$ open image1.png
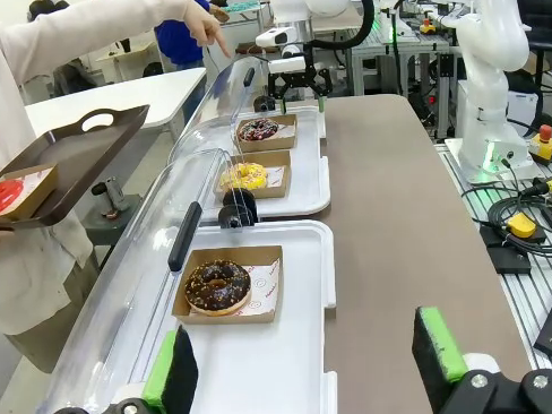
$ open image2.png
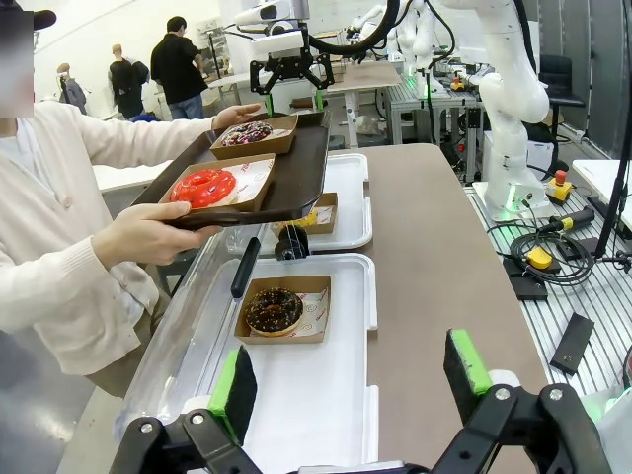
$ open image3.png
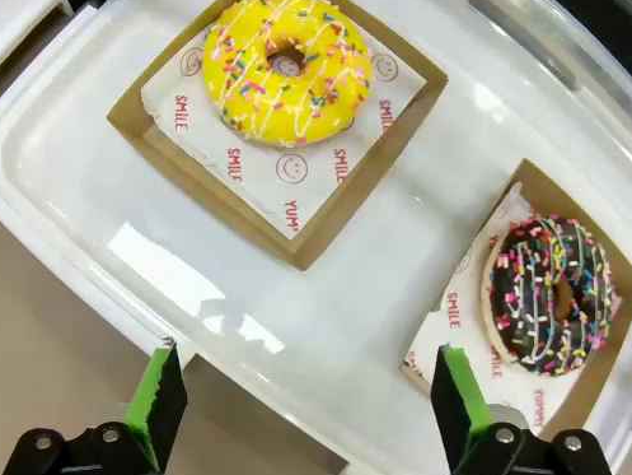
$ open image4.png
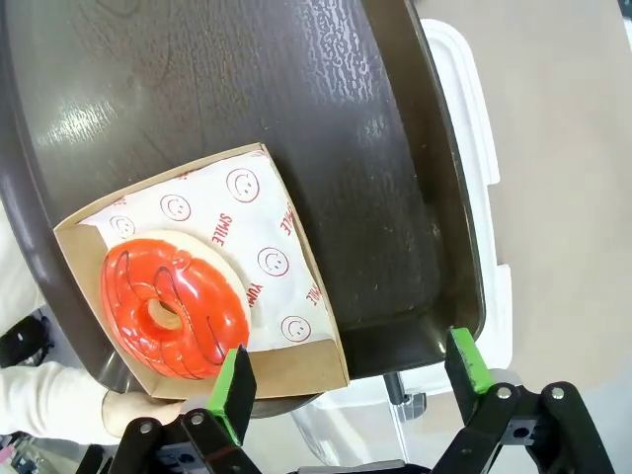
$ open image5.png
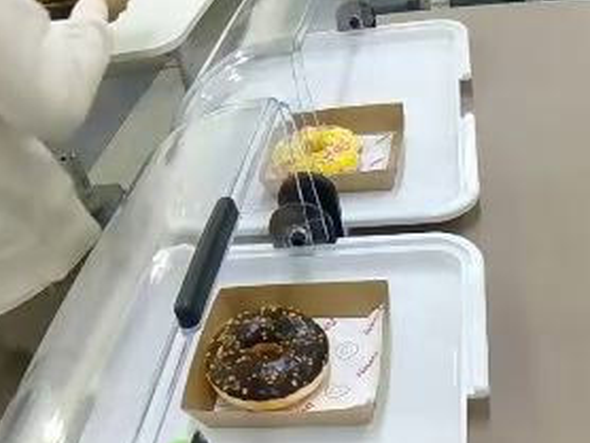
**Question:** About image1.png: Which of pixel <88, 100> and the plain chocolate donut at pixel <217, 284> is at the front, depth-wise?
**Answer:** plain chocolate donut at pixel <217, 284>

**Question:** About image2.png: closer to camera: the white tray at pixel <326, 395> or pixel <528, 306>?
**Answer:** white tray at pixel <326, 395>

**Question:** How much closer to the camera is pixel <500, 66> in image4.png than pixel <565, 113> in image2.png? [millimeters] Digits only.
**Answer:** 3279

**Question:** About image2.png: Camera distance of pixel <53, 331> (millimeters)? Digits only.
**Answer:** 494

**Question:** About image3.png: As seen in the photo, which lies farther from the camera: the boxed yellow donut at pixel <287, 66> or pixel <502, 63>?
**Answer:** pixel <502, 63>

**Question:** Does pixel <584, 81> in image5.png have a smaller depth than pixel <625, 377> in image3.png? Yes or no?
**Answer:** No.

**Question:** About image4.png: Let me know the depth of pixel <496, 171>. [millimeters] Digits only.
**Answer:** 337

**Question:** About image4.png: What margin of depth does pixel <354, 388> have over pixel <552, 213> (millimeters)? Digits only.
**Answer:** 125

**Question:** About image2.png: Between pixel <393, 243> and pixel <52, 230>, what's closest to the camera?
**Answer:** pixel <52, 230>

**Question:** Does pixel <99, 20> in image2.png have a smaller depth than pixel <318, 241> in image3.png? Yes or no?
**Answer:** No.

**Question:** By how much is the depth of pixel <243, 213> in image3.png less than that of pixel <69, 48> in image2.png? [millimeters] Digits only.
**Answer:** 3254

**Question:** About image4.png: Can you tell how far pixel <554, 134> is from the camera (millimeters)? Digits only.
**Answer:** 329

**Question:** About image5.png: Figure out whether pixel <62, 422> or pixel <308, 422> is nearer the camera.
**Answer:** pixel <62, 422>

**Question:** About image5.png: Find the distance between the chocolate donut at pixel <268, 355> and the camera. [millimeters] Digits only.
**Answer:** 564

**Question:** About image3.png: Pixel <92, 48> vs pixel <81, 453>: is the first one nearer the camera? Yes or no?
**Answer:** No.

